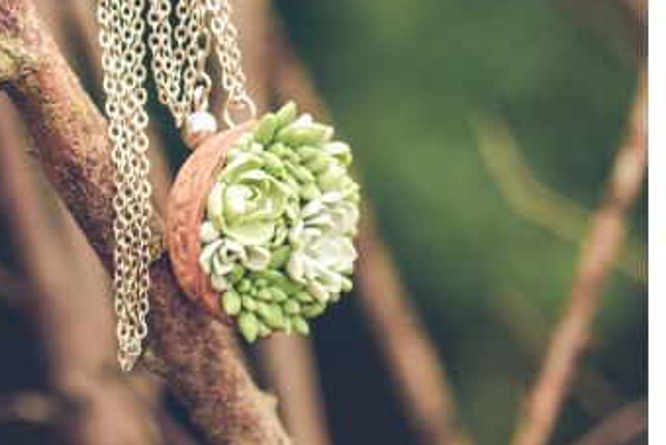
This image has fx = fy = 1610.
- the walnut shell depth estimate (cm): 21.3
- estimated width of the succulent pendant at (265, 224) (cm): 2.5
